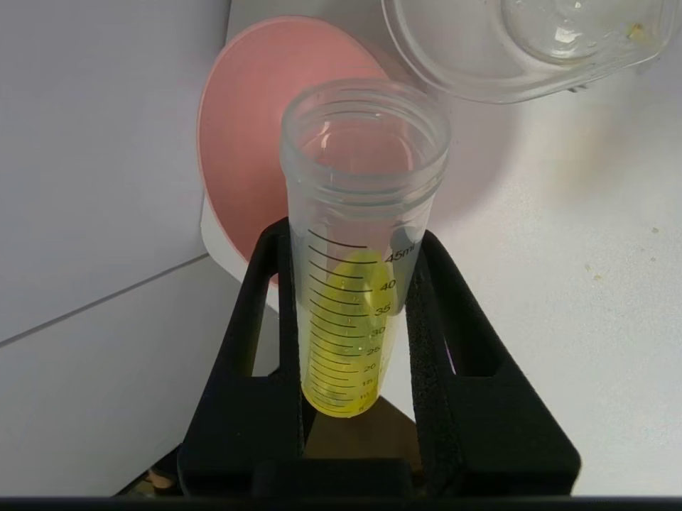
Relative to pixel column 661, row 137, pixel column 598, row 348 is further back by 48 millimetres.
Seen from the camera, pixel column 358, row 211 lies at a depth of 94 millimetres.
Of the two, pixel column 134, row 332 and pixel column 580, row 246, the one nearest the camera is pixel column 580, row 246.
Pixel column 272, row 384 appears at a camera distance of 78 millimetres.
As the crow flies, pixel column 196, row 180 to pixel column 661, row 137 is 320 millimetres.
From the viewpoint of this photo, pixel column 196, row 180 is 388 millimetres away.
